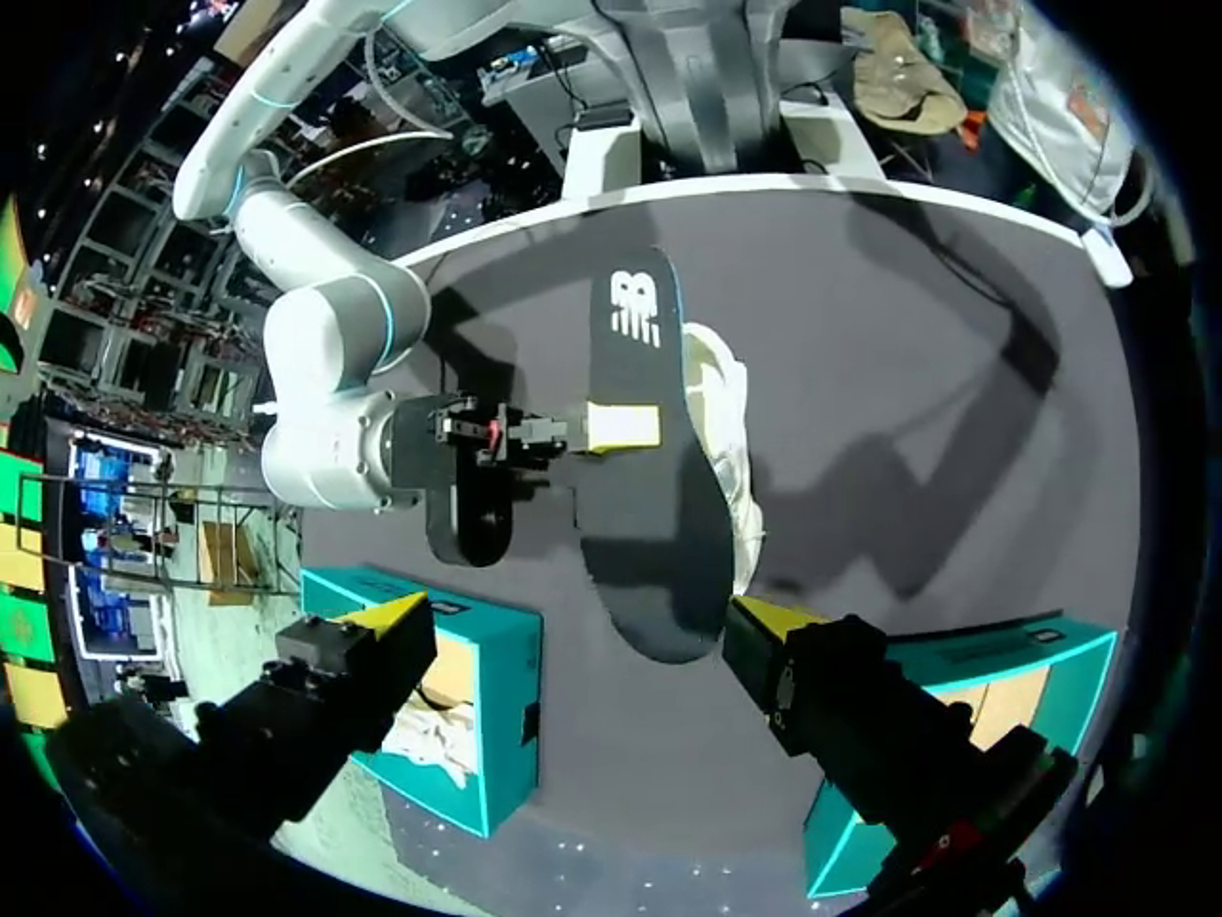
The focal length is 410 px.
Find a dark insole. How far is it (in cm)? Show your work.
Pixel: (655, 530)
Edge pixels: (577, 474), (700, 447)
Apparent size = √((700 - 577)² + (474 - 447)²) = 126 px
Real size ≈ 7.4 cm
Distance from the camera = focal length × real size / apparent size = 410 × 7.4 / 126 = 24.1 cm
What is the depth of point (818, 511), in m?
0.398
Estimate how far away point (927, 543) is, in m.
0.342
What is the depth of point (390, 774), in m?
0.381
